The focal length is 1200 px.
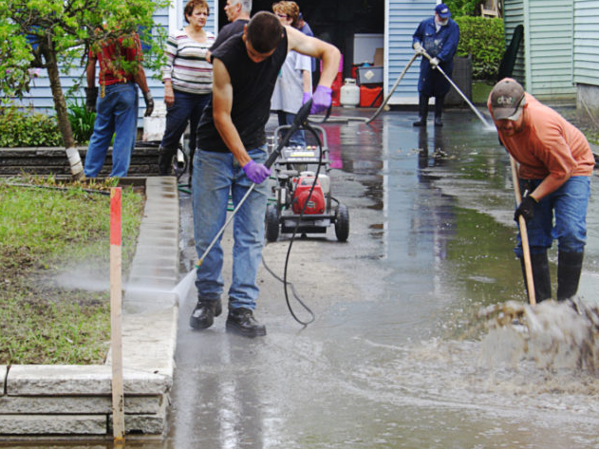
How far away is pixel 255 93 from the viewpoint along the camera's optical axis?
22.2 ft

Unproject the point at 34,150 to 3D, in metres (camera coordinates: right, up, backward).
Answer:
(-2.84, 0.79, -12.83)

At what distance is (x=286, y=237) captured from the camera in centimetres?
976

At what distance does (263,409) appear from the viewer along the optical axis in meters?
5.38

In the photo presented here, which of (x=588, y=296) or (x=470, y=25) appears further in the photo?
(x=470, y=25)

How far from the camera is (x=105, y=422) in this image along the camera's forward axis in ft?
16.4

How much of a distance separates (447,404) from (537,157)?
1876 mm

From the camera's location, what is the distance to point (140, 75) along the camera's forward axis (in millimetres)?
11561

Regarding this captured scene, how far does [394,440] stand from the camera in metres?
4.98

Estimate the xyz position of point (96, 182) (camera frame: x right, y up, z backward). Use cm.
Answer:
(-205, 42, -1207)

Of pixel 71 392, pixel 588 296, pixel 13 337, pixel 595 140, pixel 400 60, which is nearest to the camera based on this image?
pixel 71 392

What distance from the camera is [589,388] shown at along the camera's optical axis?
562cm

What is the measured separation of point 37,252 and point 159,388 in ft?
11.4

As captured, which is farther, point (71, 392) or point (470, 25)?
point (470, 25)

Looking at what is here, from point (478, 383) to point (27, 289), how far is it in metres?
2.83

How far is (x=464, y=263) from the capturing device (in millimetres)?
8814

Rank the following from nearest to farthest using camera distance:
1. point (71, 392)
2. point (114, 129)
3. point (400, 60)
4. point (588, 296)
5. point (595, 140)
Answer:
1. point (71, 392)
2. point (588, 296)
3. point (114, 129)
4. point (595, 140)
5. point (400, 60)

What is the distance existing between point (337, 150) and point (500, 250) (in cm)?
724

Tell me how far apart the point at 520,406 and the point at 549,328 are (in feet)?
1.80

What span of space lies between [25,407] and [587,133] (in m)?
15.1

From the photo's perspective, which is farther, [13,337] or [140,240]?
[140,240]

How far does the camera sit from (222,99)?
21.6 feet

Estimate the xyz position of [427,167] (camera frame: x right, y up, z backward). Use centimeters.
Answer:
(154, 69, -1452)
